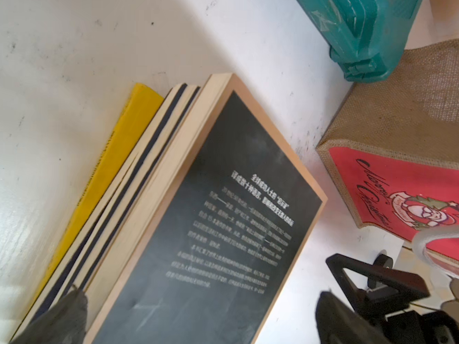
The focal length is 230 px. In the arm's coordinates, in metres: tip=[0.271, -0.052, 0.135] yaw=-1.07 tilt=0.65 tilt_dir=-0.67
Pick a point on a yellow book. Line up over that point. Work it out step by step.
Yellow book: at (143, 103)
Where the gripper would land: (172, 269)
Error right in the picture: about 0.021 m (as if seen from straight overhead; perspective puts the point's pixel left of the landing spot)
Error up in the picture: about 0.078 m
Picture right, in the arm's axes = (cos(yaw), sin(yaw)) = (cos(-1.07), sin(-1.07)) = (0.480, -0.877)
Picture up, in the arm's axes = (-sin(yaw), cos(yaw)) = (0.877, 0.480)
Move = error right * picture right + error up * picture up = 0.021 * (0.480, -0.877) + 0.078 * (0.877, 0.480) = (0.078, 0.019) m
Goal = tip + move = (0.271, -0.052) + (0.078, 0.019) = (0.349, -0.033) m
Distance to move = sqrt(0.078^2 + 0.019^2) = 0.080 m
Lined up to begin with (within 0.02 m)? 0.080 >= 0.02, so no
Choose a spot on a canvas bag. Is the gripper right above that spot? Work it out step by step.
Canvas bag: at (425, 149)
Where the gripper would land: (172, 269)
Error right in the picture: about 0.289 m
Error up in the picture: about 0.036 m
Picture right, in the arm's axes = (cos(yaw), sin(yaw)) = (cos(-1.07), sin(-1.07)) = (0.480, -0.877)
Picture up, in the arm's axes = (-sin(yaw), cos(yaw)) = (0.877, 0.480)
Move = error right * picture right + error up * picture up = 0.289 * (0.480, -0.877) + 0.036 * (0.877, 0.480) = (0.170, -0.236) m
Goal = tip + move = (0.271, -0.052) + (0.170, -0.236) = (0.441, -0.288) m
Distance to move = sqrt(0.170^2 + (-0.236)^2) = 0.291 m
Lined up (within 0.02 m)? 0.291 >= 0.02, so no
